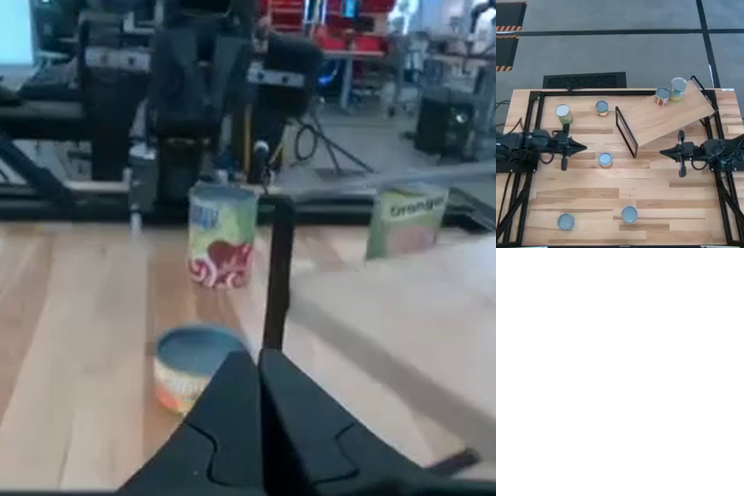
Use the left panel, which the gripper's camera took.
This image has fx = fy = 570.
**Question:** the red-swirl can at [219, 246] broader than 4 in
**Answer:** no

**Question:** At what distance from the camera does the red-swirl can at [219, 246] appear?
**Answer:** 21 in

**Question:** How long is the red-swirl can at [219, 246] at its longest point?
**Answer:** 4 in

